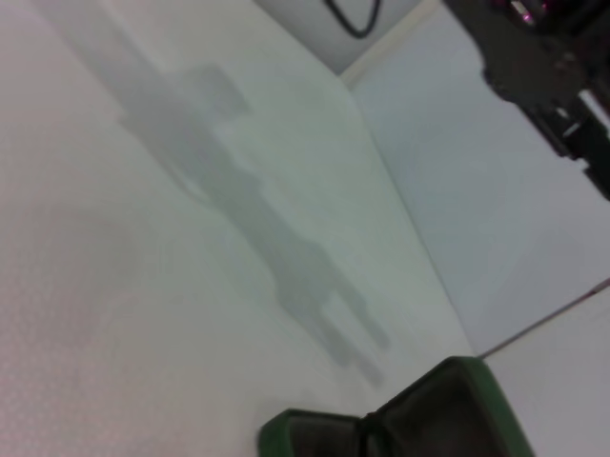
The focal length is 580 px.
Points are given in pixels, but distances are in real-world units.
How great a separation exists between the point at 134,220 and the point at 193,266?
33mm

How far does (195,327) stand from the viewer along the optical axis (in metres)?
0.239

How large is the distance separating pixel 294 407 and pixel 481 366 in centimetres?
8.4

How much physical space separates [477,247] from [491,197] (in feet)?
0.147

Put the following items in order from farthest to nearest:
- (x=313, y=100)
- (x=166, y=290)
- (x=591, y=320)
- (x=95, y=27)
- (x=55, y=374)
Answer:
(x=313, y=100) → (x=591, y=320) → (x=95, y=27) → (x=166, y=290) → (x=55, y=374)

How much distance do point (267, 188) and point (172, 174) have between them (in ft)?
0.282

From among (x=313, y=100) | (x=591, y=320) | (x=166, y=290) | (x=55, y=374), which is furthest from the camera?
(x=313, y=100)

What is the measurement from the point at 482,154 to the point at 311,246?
0.749 feet

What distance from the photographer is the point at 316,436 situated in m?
0.239

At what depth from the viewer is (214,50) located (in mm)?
430

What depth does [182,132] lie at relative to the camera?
1.061ft

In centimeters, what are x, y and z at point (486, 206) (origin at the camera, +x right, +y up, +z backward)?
(15.2, 2.1, -50.3)

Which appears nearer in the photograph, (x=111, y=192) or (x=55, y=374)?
(x=55, y=374)

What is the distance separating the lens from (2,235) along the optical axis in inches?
7.55

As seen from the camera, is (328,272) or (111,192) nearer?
(111,192)

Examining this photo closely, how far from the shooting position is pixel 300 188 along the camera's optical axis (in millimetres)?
408

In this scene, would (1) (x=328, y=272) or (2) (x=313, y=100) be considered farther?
(2) (x=313, y=100)

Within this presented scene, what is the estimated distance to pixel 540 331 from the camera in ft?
1.470

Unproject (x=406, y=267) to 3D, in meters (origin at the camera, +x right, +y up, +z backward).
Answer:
(0.079, -0.031, -0.479)

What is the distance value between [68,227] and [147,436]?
3.23 inches

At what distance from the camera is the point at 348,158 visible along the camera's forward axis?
52.5cm

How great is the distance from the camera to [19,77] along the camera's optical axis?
24.3cm

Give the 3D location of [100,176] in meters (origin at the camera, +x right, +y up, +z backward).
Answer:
(-0.090, 0.023, -0.247)
